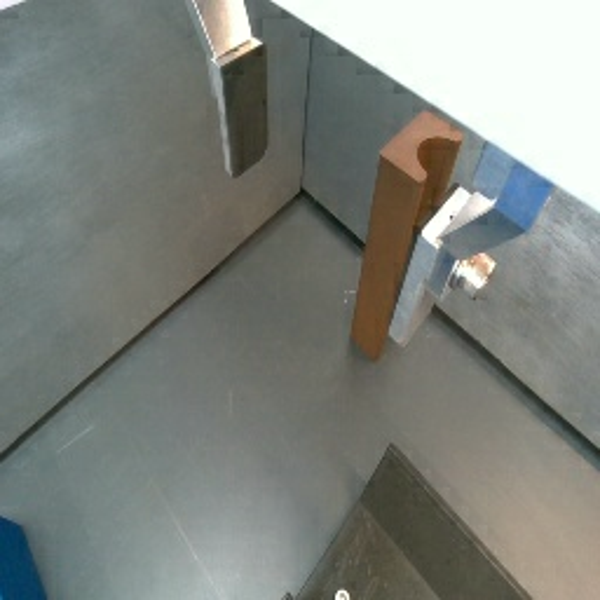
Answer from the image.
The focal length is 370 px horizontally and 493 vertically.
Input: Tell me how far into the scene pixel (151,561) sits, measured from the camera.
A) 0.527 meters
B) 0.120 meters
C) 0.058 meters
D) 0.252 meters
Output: D)
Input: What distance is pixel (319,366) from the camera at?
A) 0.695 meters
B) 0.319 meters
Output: B)
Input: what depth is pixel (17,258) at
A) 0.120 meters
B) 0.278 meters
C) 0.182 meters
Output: B)
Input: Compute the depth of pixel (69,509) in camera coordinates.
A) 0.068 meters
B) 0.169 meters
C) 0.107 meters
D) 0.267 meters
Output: D)
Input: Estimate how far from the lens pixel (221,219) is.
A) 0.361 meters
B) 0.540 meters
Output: A)
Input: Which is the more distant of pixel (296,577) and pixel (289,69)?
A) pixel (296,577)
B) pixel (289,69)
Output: B)
